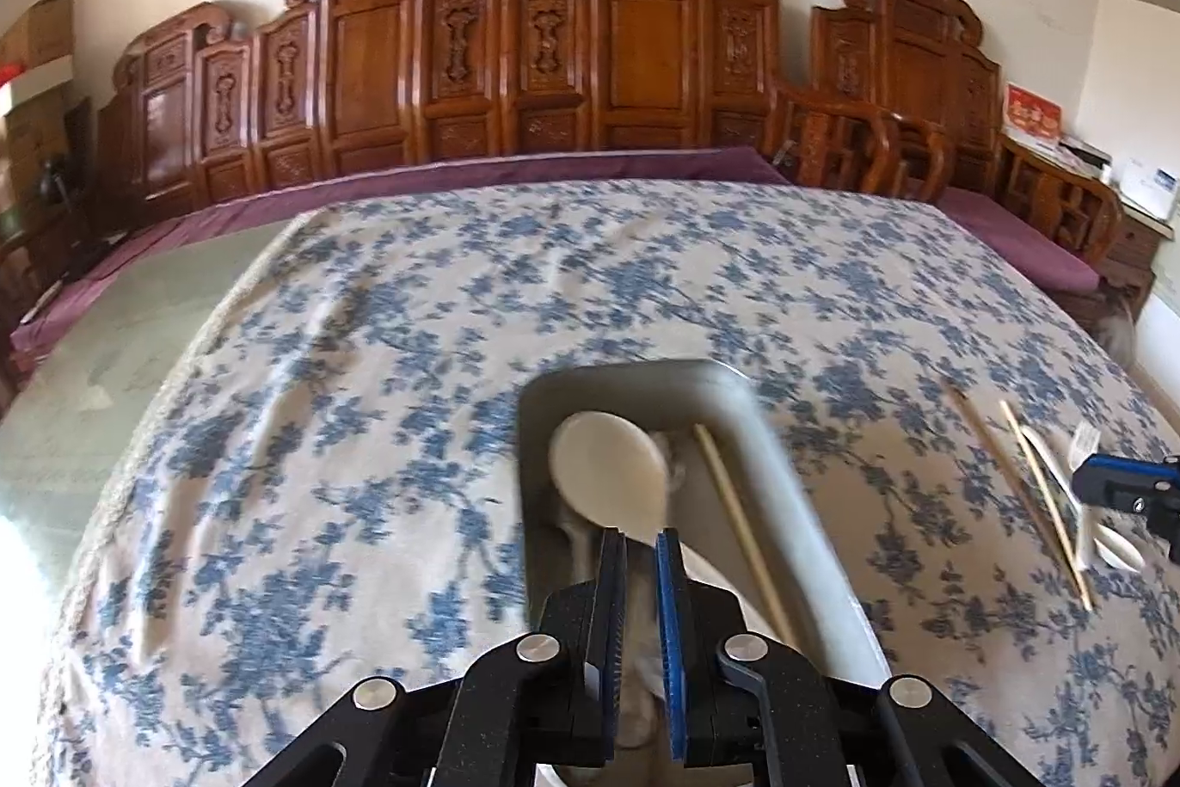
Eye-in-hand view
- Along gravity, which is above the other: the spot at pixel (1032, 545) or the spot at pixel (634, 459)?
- the spot at pixel (634, 459)
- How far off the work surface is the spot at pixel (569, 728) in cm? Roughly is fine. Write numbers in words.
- fourteen centimetres
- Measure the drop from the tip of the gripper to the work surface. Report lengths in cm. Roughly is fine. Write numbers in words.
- eleven centimetres
